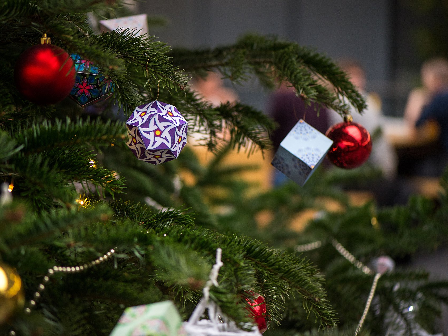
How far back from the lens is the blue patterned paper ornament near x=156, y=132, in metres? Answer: 0.665 m
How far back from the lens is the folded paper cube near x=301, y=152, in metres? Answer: 0.745 m
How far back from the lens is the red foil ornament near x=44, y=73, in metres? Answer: 0.622 m
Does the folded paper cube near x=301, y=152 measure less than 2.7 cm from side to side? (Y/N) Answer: N
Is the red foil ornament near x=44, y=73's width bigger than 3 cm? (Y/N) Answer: Y
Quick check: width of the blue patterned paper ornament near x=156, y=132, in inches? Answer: 2.4 in
